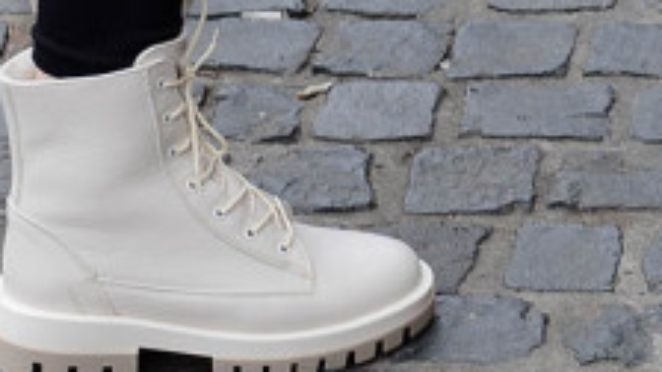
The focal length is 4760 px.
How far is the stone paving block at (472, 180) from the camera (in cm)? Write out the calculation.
Endpoints: (409, 181), (535, 181)
Real size ~ 13.3 cm
Apparent size = 535 - 409 = 126 px
Depth = focal length * real size / apparent size = 4760 * 13.3 / 126 = 502.4 cm
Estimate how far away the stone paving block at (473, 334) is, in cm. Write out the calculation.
Endpoints: (424, 335), (544, 338)
Real size ~ 11.5 cm
Apparent size = sqrt((544 - 424)**2 + (338 - 335)**2) = 120 px
Depth = focal length * real size / apparent size = 4760 * 11.5 / 120 = 456.2 cm
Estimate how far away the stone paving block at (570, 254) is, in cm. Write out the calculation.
Endpoints: (509, 259), (619, 259)
Real size ~ 11.0 cm
Apparent size = 619 - 509 = 110 px
Depth = focal length * real size / apparent size = 4760 * 11.0 / 110 = 476.0 cm
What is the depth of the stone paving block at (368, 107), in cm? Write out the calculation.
Endpoints: (317, 111), (435, 111)
Real size ~ 12.9 cm
Apparent size = 435 - 317 = 118 px
Depth = focal length * real size / apparent size = 4760 * 12.9 / 118 = 520.4 cm
